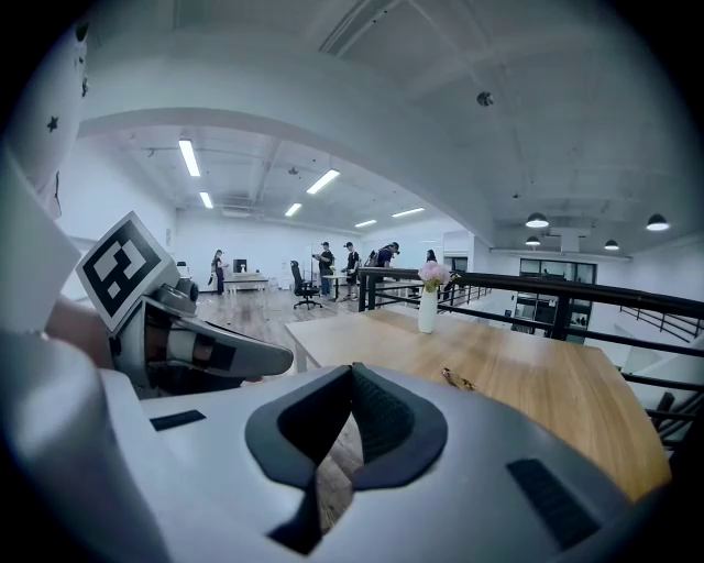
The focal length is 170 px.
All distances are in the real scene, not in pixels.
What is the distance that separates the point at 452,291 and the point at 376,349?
11.249ft

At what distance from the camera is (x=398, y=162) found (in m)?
1.713

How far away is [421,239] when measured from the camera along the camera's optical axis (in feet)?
16.772

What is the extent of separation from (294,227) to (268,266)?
1.727 metres

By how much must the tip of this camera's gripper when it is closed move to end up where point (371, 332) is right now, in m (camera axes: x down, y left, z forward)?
(0.153, -0.084, 0.559)

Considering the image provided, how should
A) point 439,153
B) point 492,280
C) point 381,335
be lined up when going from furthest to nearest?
point 439,153
point 492,280
point 381,335

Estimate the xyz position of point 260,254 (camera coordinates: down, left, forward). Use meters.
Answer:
(-0.997, 3.256, 5.374)

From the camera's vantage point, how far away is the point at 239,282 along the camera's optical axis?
2.569 m

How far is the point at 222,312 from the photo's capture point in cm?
304.1

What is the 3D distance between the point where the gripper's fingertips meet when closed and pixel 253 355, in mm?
71

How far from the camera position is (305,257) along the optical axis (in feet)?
19.346

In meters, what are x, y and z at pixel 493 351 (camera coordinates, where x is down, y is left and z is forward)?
(0.237, -0.487, 0.449)

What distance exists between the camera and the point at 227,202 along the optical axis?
170.54 inches

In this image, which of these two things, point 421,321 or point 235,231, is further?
point 235,231

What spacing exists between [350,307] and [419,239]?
325.1 centimetres

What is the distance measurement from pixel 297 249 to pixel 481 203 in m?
5.912

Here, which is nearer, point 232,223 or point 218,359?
point 218,359

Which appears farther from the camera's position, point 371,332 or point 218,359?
point 371,332

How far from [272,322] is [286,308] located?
926 mm

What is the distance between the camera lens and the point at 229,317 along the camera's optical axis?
9.368 ft

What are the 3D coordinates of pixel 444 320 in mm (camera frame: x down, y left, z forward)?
(202, -494, 812)

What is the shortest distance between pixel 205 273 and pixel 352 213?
5475 millimetres

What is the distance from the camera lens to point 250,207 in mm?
4804

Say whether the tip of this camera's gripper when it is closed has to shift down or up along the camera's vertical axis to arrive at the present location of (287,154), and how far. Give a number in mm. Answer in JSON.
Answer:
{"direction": "up", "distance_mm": 2910}

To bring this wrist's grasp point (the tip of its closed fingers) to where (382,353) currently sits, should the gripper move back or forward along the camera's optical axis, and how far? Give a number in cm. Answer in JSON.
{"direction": "forward", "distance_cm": 38.9}

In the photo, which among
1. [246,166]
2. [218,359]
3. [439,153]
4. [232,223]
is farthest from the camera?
[232,223]

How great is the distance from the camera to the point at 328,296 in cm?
495.0
